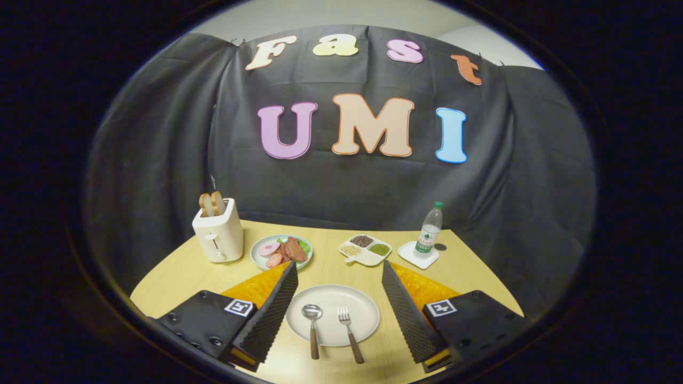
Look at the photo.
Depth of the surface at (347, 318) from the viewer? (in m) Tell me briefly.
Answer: The surface at (347, 318) sits 0.295 m from the camera.
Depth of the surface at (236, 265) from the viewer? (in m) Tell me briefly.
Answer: The surface at (236, 265) sits 0.437 m from the camera.
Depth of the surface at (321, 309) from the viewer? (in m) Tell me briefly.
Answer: The surface at (321, 309) sits 0.319 m from the camera.
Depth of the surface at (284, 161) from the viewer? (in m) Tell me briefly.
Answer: The surface at (284, 161) sits 0.738 m from the camera.
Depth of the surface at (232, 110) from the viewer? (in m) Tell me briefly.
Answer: The surface at (232, 110) sits 0.643 m from the camera.
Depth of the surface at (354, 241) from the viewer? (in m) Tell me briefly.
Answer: The surface at (354, 241) sits 0.622 m from the camera.
